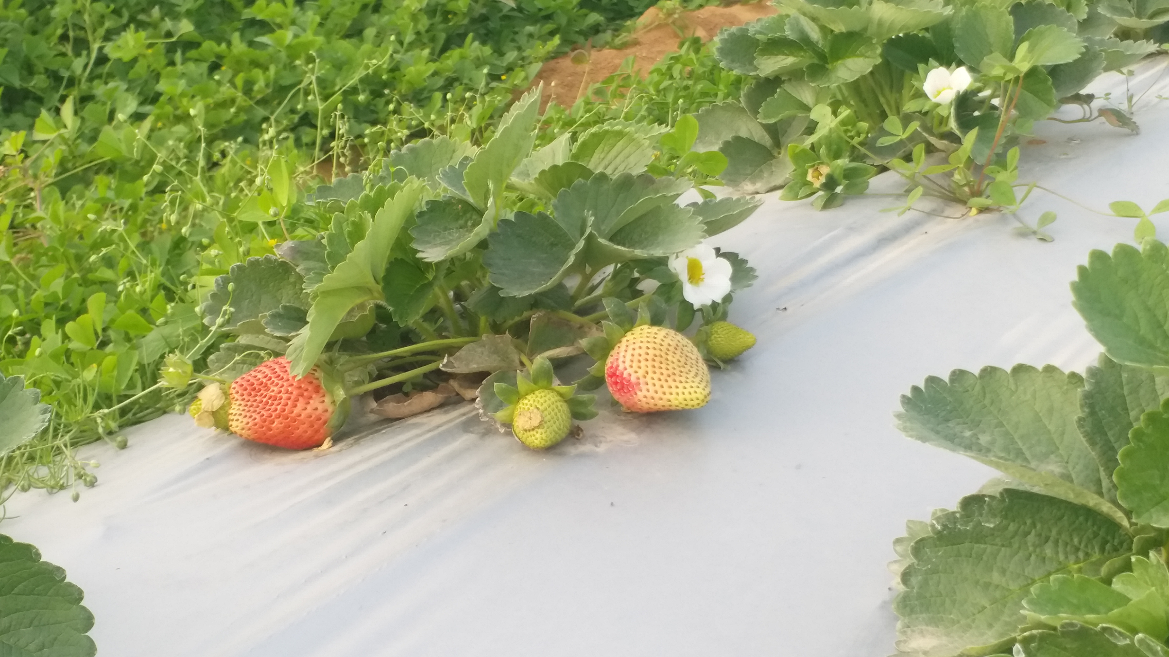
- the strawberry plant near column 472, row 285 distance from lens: 47.0 cm
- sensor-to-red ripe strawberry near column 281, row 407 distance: 43.0 cm
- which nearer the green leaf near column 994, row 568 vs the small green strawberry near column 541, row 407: the green leaf
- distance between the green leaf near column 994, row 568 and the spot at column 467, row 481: 17.6 cm
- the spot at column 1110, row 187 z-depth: 55.4 cm
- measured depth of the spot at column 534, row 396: 41.5 cm
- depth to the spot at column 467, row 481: 41.5 cm
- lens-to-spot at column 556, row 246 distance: 43.1 cm
